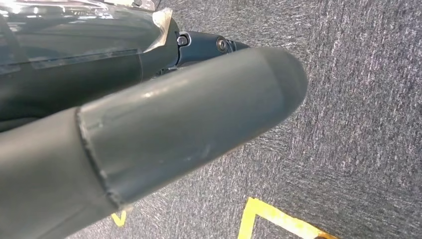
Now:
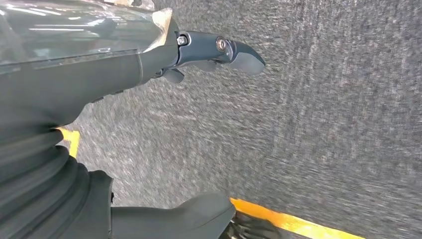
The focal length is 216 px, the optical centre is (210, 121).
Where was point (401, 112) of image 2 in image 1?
out of view
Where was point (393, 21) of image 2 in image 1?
out of view
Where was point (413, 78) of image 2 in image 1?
out of view
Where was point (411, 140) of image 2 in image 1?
out of view
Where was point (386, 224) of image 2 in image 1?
out of view
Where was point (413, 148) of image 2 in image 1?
out of view
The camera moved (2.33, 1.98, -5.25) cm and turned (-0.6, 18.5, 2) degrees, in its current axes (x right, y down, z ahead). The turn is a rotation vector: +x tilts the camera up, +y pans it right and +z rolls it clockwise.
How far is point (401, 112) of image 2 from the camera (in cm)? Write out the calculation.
Match in image 1: out of view, so can't triangulate
Depth by eye ≈ 47.6 cm
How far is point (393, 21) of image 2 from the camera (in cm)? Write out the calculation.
Match in image 1: out of view, so can't triangulate
Depth by eye ≈ 48.9 cm
